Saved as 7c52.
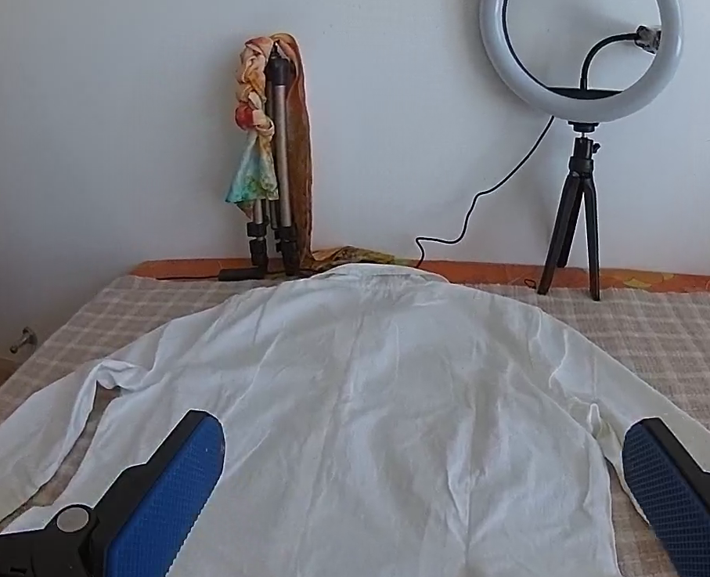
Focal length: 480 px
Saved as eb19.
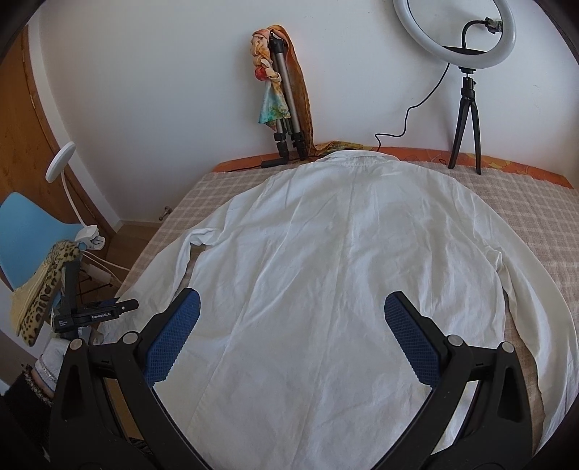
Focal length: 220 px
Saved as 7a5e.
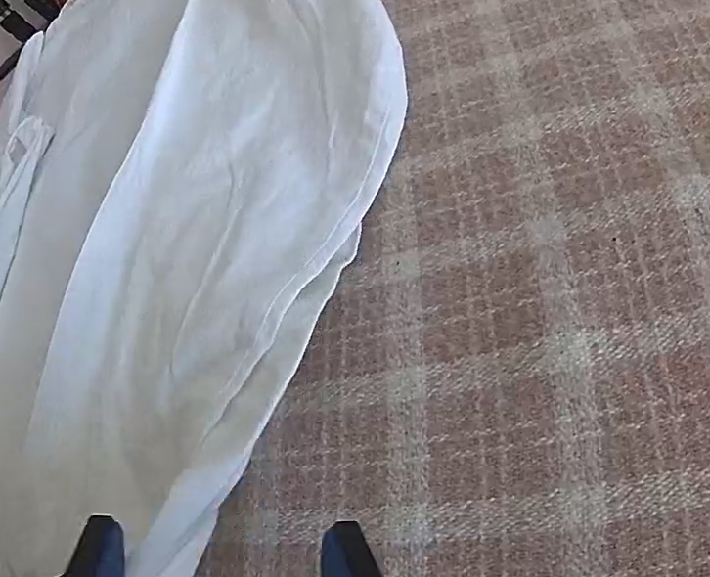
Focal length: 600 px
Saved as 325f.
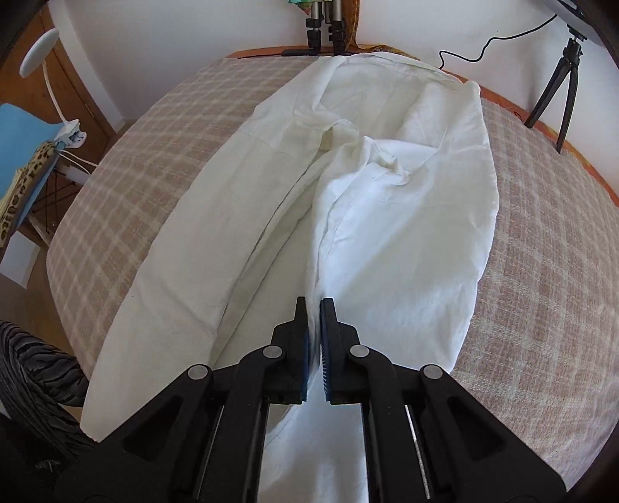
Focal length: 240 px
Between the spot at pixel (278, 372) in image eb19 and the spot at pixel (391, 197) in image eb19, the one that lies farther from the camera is the spot at pixel (391, 197) in image eb19.
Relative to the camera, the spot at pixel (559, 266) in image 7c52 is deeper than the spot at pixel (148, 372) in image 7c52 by 0.18 m.
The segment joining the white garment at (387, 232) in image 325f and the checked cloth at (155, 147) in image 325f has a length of 0.33 m.
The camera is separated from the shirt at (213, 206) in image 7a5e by 0.25 m.
